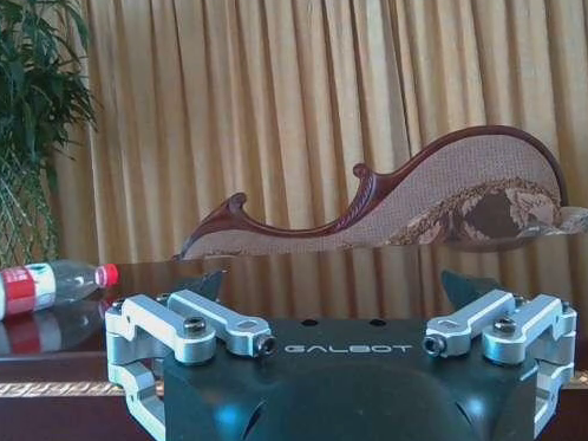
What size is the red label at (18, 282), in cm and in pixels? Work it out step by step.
True span ≈ 5.5 cm
Endpoints: (16, 267), (22, 312)
Span in pixels = √((22 − 16)² + (312 − 267)²) = 45 px
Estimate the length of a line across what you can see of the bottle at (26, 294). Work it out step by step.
True span ≈ 5.3 cm
Endpoints: (22, 268), (29, 310)
Span in pixels = √((29 − 22)² + (310 − 268)²) = 43 px
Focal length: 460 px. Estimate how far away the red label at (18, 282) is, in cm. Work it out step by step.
Distance from the camera = focal length × true span ÷ span in pixels = 460 × 5.5 ÷ 45 = 56.2 cm
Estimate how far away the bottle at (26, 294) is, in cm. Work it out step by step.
Distance from the camera = focal length × true span ÷ span in pixels = 460 × 5.3 ÷ 43 = 56.7 cm
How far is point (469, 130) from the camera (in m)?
1.951
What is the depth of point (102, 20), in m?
2.785
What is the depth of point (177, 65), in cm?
271.8
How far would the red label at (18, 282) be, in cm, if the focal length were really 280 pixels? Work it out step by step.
Distance from the camera = focal length × true span ÷ span in pixels = 280 × 5.5 ÷ 45 = 34.2 cm
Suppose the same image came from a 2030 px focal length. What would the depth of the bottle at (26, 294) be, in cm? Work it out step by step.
Distance from the camera = focal length × true span ÷ span in pixels = 2030 × 5.3 ÷ 43 = 250.2 cm
